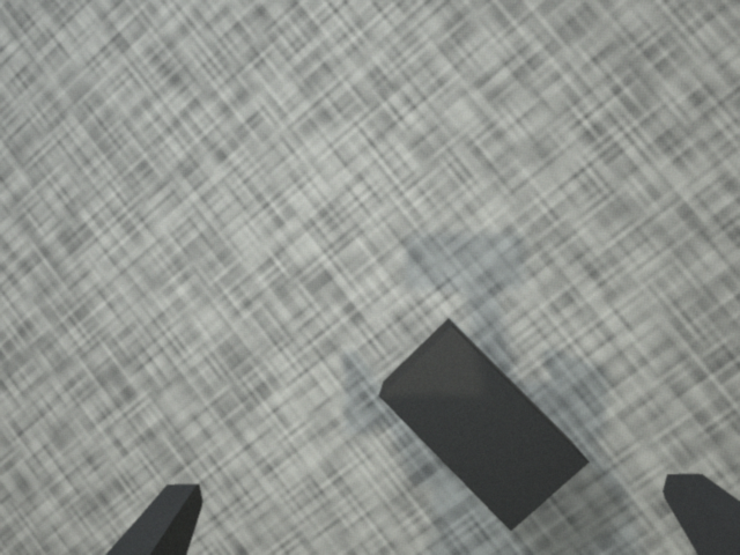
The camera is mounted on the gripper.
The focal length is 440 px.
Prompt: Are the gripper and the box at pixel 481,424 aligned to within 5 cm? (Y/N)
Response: N.

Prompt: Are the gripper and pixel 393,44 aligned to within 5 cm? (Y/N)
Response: N.

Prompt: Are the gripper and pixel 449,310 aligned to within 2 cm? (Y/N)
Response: N.

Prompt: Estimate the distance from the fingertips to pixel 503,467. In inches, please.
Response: The distance separating pixel 503,467 from the fingertips is 5.4 in.

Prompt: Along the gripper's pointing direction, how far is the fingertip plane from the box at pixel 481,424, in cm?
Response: Measured along the approach axis, the fingertips are short of the box at pixel 481,424 by 10.2 cm.

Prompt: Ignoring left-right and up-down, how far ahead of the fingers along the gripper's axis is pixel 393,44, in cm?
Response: Counting only the direction the gripper points, pixel 393,44 is ahead of the jaw tips by 19.3 cm.

